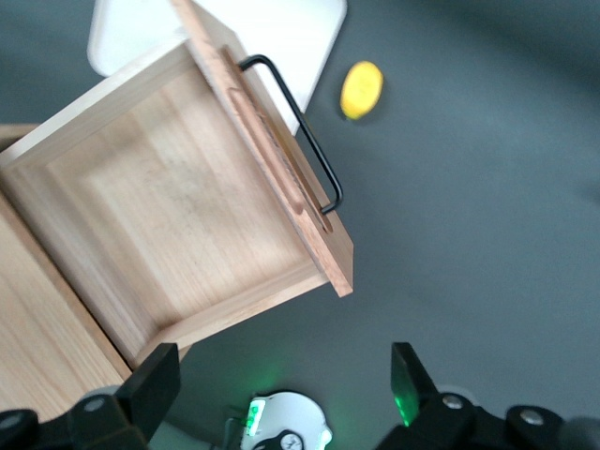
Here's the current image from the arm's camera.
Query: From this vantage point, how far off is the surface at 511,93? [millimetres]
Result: 546 millimetres
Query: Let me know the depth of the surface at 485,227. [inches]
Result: 24.1 inches
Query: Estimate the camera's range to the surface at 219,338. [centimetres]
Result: 76.2 centimetres
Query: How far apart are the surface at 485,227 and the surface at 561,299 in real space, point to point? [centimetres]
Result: 19.3 centimetres
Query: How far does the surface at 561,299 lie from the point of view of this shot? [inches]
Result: 24.8 inches
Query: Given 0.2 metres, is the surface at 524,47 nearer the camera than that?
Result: no
